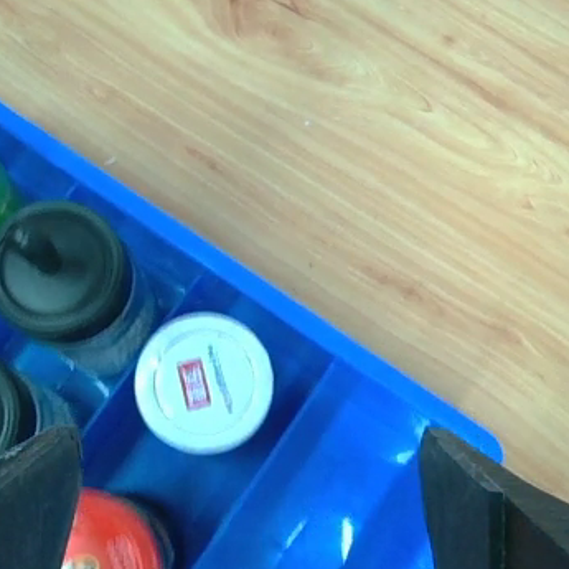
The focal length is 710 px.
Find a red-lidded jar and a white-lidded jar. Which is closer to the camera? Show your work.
Red-lidded jar: pixel (119, 556), depth ≈ 25.8 cm
White-lidded jar: pixel (202, 363), depth ≈ 31.3 cm
Compare the depths: 25.8 < 31.3
Answer: red-lidded jar
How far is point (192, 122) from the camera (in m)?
0.448
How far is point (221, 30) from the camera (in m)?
0.462
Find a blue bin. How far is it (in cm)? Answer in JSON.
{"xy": [294, 512], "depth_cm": 40.0}
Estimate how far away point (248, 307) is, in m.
0.358
